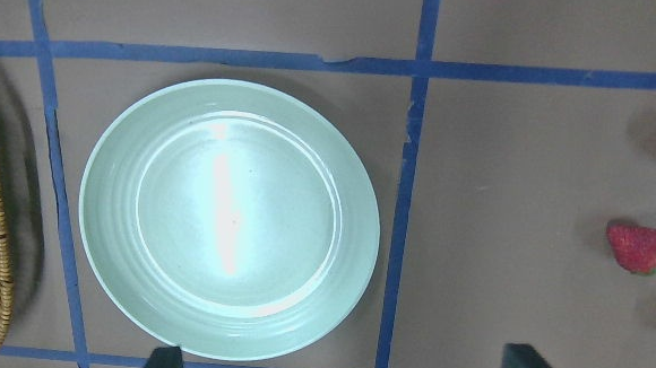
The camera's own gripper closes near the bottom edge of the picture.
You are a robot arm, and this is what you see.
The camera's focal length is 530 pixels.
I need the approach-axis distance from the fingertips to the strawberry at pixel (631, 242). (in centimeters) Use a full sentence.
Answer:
Counting only the direction the gripper points, the strawberry at pixel (631, 242) is ahead of the jaw tips by 18.5 centimeters.
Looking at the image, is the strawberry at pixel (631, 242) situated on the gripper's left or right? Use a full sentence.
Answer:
From the hand's current position, the strawberry at pixel (631, 242) is to the right.
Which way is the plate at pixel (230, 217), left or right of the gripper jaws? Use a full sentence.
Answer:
Relative to my fingers, the plate at pixel (230, 217) is on my left.
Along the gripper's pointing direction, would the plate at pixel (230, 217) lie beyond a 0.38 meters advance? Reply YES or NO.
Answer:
NO.
